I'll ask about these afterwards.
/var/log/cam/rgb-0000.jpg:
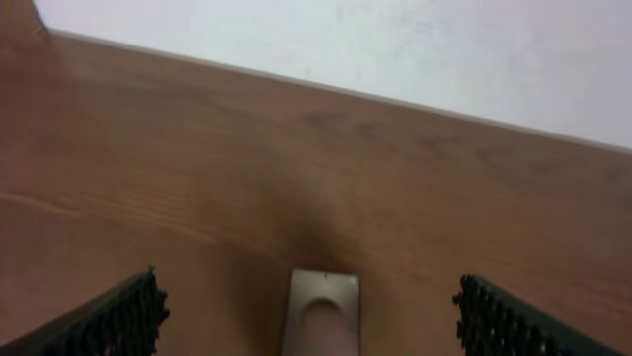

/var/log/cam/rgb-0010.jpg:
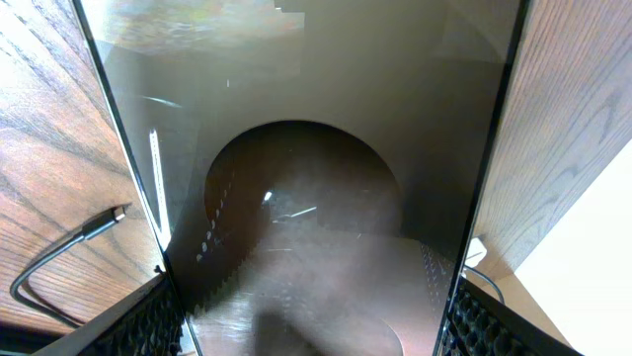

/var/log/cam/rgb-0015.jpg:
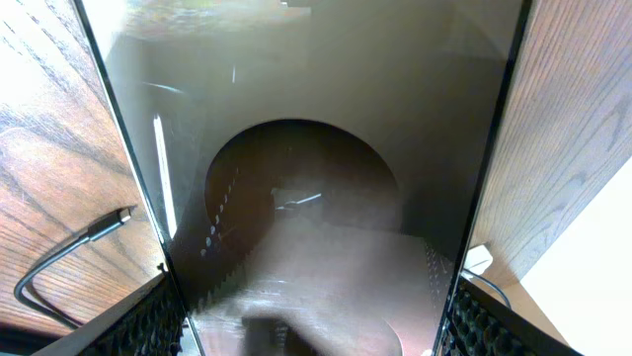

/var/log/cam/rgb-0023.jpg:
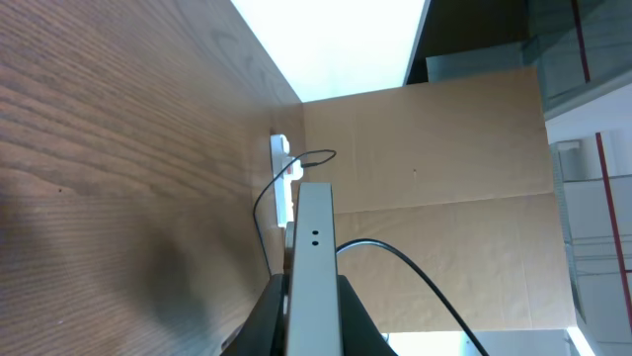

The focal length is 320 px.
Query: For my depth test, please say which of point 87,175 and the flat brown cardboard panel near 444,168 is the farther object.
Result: the flat brown cardboard panel near 444,168
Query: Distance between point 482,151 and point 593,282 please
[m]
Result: 2.899 meters
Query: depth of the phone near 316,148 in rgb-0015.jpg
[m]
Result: 0.078 meters
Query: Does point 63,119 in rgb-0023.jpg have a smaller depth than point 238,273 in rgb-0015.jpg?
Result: no
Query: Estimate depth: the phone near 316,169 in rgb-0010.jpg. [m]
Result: 0.076 meters
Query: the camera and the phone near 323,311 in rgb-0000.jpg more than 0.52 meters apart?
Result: no
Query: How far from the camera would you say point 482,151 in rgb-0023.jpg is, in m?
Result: 1.035 meters
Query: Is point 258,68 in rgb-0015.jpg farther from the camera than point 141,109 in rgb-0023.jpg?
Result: no
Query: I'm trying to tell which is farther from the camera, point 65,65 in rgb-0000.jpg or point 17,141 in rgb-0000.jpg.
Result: point 65,65 in rgb-0000.jpg
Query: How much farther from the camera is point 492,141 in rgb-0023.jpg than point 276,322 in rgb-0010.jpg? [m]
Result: 0.938 meters
